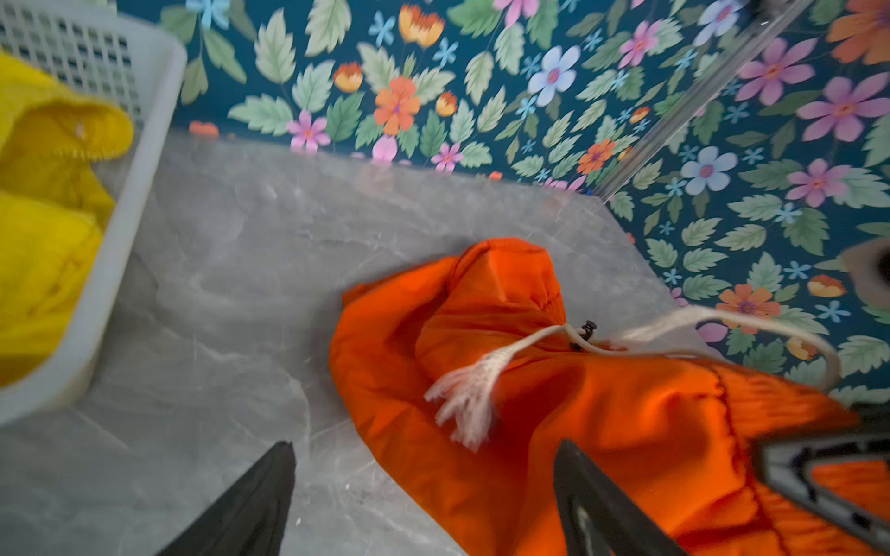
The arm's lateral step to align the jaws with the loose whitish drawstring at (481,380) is 4.0 cm to the right.
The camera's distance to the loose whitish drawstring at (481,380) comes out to 21.5 cm.
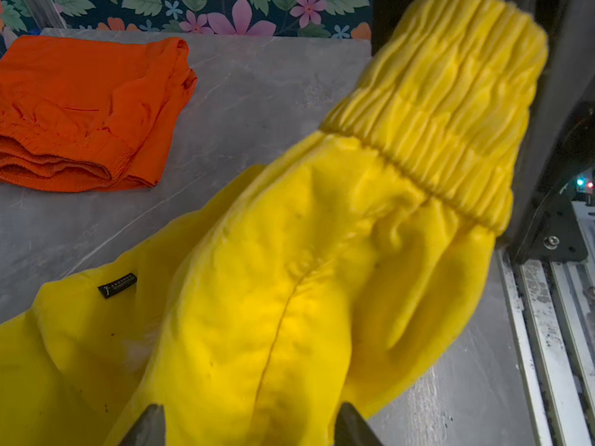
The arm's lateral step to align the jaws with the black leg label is 13.3 cm to the left.
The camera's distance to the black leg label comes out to 33.4 cm.
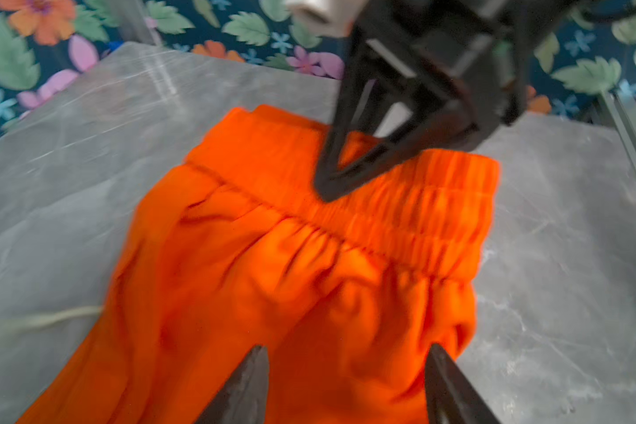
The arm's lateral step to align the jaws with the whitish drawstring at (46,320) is 22.8 cm to the left.
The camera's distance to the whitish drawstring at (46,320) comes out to 22.5 cm.
